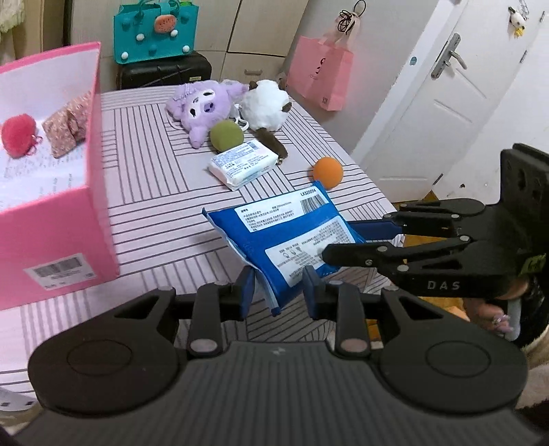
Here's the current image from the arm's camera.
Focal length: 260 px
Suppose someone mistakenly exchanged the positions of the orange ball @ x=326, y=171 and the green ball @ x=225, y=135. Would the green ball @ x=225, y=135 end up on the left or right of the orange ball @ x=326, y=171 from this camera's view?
right
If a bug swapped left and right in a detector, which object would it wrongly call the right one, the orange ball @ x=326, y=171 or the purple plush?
the purple plush
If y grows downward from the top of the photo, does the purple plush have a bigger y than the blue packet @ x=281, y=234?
no
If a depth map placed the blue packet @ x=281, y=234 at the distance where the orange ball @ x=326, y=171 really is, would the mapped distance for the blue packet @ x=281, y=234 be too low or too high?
too high
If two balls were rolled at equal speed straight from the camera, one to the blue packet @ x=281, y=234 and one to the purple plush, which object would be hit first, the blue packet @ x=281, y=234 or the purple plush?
the blue packet
